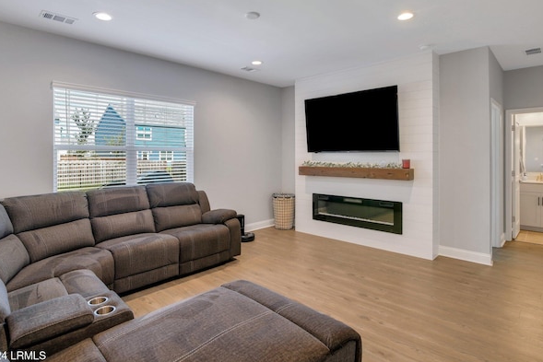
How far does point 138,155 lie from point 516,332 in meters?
4.45

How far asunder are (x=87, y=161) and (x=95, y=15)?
1.70 m

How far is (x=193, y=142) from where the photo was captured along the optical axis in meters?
4.77

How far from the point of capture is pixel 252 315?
1.64 metres

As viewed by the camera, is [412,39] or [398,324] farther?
[412,39]

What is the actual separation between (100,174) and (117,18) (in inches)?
74.0

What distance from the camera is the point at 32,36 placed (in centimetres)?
327

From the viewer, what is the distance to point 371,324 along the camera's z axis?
2519mm

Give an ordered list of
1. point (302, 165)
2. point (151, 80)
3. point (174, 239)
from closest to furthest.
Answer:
point (174, 239)
point (151, 80)
point (302, 165)

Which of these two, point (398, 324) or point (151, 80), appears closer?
point (398, 324)

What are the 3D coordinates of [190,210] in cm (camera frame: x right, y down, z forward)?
(-109, 39, 410)

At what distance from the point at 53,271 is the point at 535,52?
19.2ft

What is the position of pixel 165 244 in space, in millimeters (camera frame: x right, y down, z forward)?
(-1128, 676, 3258)

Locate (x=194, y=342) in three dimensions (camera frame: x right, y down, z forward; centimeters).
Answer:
(-34, 73, 139)

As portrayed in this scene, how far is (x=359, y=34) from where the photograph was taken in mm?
3435

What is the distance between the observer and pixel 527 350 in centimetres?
218

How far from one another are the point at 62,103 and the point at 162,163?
4.72 ft

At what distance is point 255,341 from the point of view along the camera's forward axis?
55.4 inches

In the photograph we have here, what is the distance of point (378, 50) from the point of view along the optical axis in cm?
394

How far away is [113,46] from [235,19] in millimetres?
1806

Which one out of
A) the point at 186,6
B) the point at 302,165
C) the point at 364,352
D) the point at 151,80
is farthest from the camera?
the point at 302,165

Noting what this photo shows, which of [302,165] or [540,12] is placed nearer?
[540,12]

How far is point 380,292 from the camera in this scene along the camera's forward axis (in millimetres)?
3114
